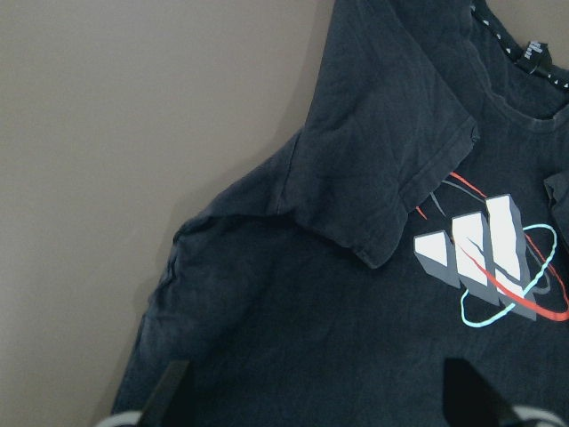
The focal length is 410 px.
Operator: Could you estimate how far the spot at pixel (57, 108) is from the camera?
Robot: 30.0 centimeters
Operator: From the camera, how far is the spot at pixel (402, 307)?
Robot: 34.4 centimeters
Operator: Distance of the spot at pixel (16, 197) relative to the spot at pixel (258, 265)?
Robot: 17.7 centimeters
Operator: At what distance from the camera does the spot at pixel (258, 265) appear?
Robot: 31.6 centimeters
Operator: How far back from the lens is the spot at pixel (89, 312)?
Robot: 29.6 centimeters
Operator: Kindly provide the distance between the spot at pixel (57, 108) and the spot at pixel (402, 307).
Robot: 30.8 centimeters
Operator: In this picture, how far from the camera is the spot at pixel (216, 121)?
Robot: 33.7 centimeters
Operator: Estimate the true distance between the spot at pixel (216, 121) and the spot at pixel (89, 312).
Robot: 17.4 centimeters
